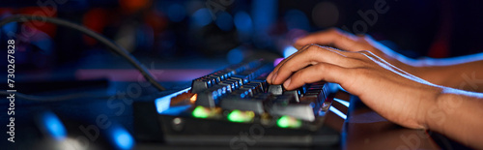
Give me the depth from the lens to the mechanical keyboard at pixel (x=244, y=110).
Measured from the camera, the mechanical keyboard at pixel (x=244, y=110) is 45.1 cm away.
